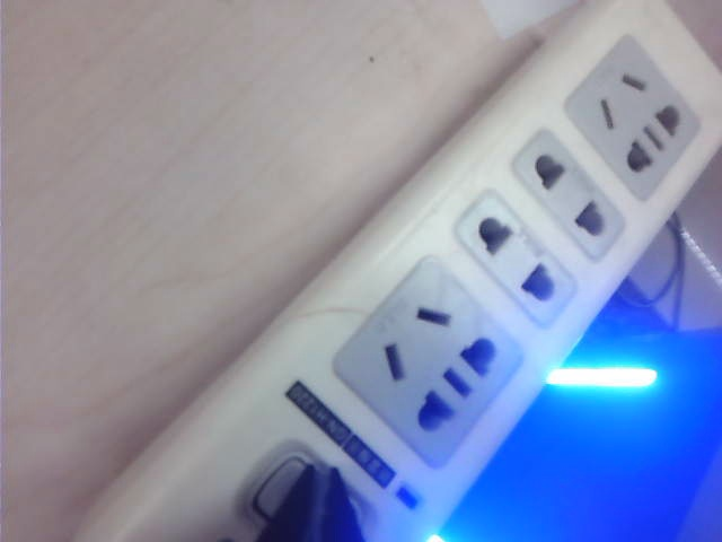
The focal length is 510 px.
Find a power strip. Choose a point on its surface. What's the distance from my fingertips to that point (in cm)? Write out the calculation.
Where the fingertips would meet: at (320, 477), depth: about 9.5 cm
Power strip: at (399, 369), depth: about 11.1 cm
Ahead = object depth - fingertip depth = 11.1 - 9.5 = 1.6 cm
Right of the fingertips: about 1.6 cm
Down from the fingertips: about -1.7 cm
Straight-line distance = sqrt(ahead^2 + right^2 + down^2) = sqrt(1.6^2 + 1.6^2 + (-1.7)^2) = 2.8 cm
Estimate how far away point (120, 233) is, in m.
0.13
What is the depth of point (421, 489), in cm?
11.0
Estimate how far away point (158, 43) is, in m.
0.14
